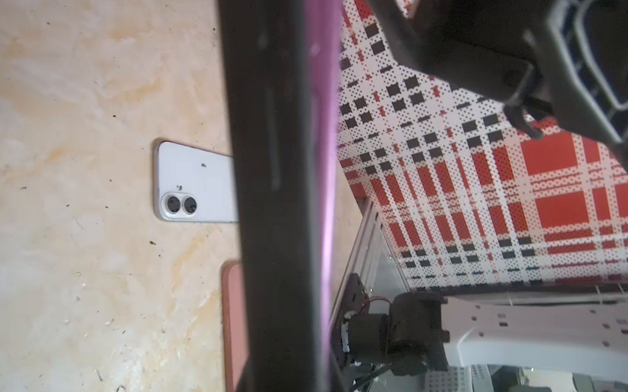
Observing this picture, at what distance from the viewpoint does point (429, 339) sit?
407 mm

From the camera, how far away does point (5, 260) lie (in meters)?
0.18

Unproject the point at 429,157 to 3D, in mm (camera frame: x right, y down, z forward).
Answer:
(227, -74, 652)

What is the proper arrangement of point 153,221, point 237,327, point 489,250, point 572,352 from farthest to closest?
point 489,250 > point 572,352 > point 237,327 > point 153,221

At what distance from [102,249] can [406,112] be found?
547 millimetres

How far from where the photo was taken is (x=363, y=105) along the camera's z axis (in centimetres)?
63.8

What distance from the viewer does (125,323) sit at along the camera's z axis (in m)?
0.24

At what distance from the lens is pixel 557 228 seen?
2.115 feet

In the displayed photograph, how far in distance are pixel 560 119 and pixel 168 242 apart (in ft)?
0.91

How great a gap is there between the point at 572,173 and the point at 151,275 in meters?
0.67

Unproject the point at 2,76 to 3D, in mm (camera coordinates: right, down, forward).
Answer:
(-206, -74, 191)

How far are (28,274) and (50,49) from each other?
153 millimetres

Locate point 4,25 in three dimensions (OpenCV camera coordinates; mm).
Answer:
(-213, -110, 196)

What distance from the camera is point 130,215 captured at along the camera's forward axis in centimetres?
25.3

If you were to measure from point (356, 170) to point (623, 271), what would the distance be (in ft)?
1.70

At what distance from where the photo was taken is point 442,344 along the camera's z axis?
40.0cm

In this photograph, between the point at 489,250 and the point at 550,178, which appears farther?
the point at 489,250

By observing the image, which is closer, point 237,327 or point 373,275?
point 237,327

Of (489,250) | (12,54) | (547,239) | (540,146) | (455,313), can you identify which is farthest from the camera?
(489,250)

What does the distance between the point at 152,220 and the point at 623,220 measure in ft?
2.47

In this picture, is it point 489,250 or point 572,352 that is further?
point 489,250

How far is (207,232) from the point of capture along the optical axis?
319 millimetres

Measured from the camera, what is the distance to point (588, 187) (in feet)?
1.94
